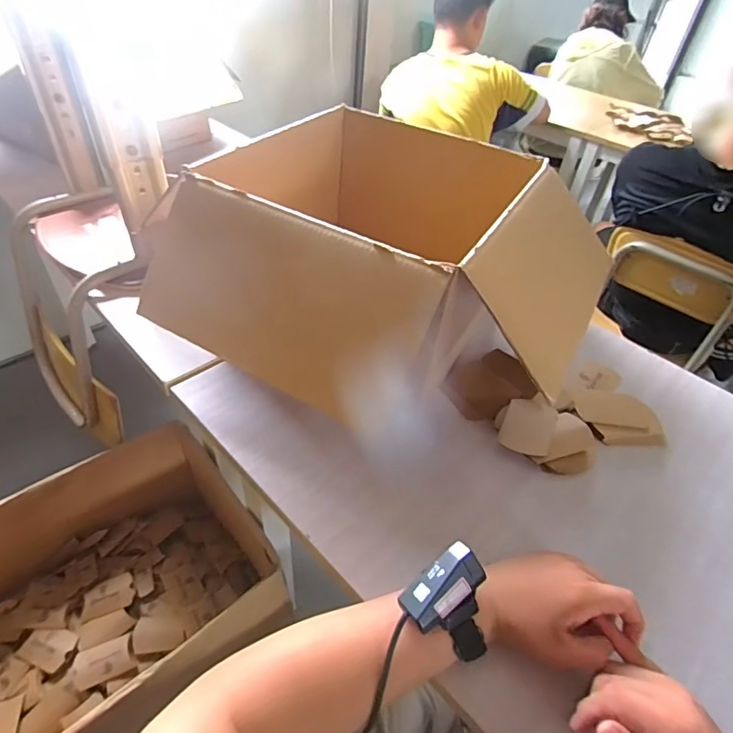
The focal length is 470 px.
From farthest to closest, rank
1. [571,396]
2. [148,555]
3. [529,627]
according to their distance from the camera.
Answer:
[148,555], [571,396], [529,627]

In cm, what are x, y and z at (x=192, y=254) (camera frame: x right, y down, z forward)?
(-20.0, -12.9, 53.8)

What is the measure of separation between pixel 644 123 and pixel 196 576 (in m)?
1.952

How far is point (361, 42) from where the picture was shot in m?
1.838

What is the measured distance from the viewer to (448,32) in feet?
4.905

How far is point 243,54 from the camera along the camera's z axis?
5.351ft

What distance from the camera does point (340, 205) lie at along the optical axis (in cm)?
91.4

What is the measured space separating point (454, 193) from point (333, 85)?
136.1 centimetres

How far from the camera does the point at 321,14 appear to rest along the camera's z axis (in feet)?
5.501

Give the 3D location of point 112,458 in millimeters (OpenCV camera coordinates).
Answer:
(-501, 182, 919)

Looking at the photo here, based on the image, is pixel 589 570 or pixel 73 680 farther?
pixel 73 680

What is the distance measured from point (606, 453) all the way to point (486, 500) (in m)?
0.178

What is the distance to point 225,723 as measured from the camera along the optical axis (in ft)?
1.031

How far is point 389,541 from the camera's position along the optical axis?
0.498 metres

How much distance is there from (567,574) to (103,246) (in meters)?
0.874

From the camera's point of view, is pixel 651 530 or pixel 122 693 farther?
pixel 122 693

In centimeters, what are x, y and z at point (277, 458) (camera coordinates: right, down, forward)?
(-10.6, 10.9, 55.1)

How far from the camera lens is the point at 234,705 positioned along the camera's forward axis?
323mm

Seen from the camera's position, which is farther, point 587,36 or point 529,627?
point 587,36

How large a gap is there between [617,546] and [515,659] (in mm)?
164

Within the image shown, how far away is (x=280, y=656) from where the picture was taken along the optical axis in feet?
1.163

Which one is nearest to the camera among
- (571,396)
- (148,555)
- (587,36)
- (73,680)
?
(571,396)

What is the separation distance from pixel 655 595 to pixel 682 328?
936mm
